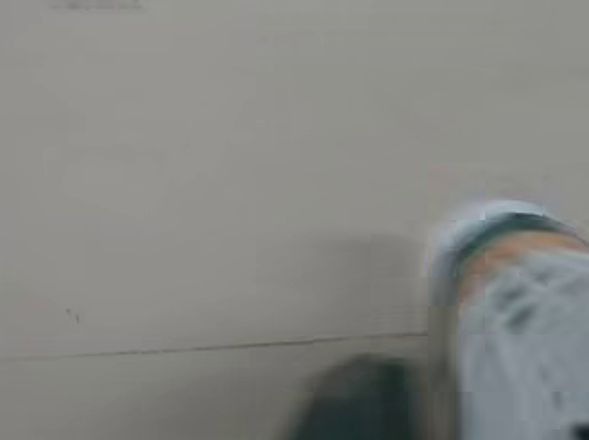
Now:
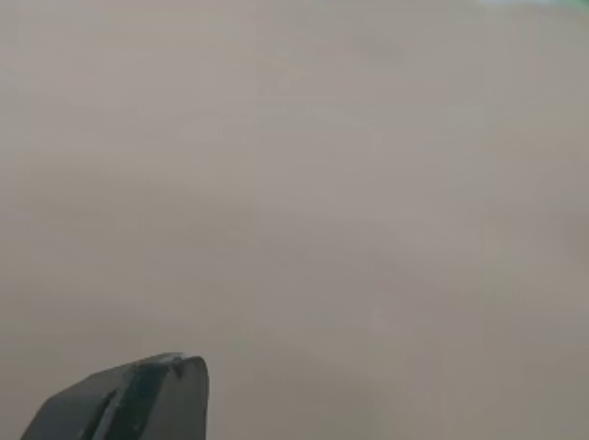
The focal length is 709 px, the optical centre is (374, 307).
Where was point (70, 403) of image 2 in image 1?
on the gripper
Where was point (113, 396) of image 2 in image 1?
on the gripper
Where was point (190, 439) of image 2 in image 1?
on the gripper
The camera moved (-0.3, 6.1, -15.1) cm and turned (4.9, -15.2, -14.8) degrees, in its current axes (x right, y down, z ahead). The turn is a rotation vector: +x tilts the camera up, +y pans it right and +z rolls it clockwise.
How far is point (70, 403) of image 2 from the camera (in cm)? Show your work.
In image 1: it moves with the camera, so can't triangulate
Depth ≈ 7.4 cm
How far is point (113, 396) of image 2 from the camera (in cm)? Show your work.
In image 1: it moves with the camera, so can't triangulate
Depth ≈ 7.5 cm
